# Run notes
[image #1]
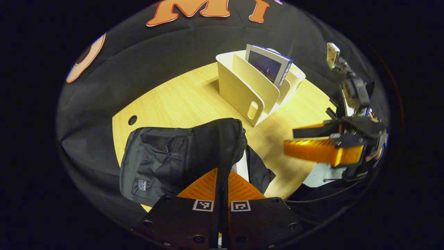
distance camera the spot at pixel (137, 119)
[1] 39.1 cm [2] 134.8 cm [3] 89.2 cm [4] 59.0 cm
[1] 39.1 cm
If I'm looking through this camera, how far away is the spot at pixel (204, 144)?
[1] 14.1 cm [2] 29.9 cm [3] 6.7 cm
[2] 29.9 cm
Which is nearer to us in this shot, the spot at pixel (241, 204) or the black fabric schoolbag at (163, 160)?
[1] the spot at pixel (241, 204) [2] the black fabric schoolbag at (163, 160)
[1] the spot at pixel (241, 204)
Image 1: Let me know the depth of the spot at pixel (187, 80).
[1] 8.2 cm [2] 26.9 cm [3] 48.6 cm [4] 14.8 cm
[3] 48.6 cm
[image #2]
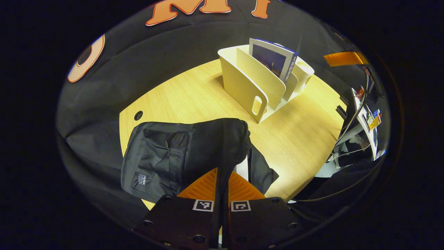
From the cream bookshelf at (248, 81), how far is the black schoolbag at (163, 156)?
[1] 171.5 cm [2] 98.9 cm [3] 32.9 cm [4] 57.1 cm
[3] 32.9 cm
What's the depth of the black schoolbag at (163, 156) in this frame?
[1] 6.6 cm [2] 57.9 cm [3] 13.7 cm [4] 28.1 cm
[4] 28.1 cm
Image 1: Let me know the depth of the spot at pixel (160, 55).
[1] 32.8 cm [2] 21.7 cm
[1] 32.8 cm
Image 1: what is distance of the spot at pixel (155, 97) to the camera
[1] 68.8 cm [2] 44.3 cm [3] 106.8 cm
[2] 44.3 cm
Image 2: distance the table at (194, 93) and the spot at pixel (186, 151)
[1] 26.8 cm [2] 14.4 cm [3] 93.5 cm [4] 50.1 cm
[1] 26.8 cm
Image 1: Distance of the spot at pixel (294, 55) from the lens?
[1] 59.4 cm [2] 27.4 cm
[1] 59.4 cm
